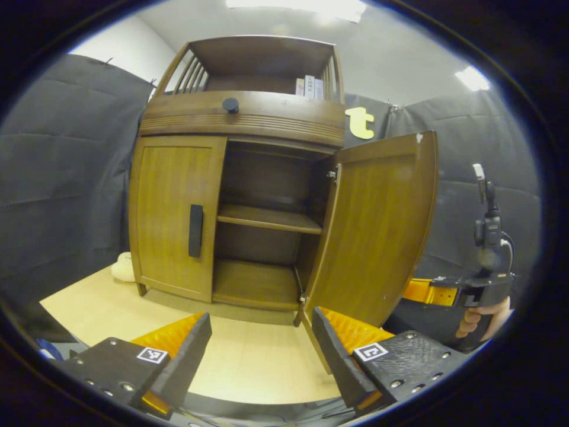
Input: Depth of the brown wooden shoe cabinet seen at (243, 118) from the viewer, in metres? Answer in JSON.
Output: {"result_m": 0.405}
Input: Compute the depth of the spot at pixel (167, 215) in camera coordinates. [metres] Answer in JSON.
Output: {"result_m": 0.437}
Input: How far away does the spot at pixel (347, 337) sit from the point where this was shot, in metres? Answer in JSON.
Output: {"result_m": 0.095}
Input: How far is the spot at pixel (136, 156) from me, looking through this camera, in metres? Answer in JSON.
Output: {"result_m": 0.396}
Input: Estimate the distance between the camera and the spot at pixel (156, 145). [metres] Answer in JSON.
Output: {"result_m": 0.397}
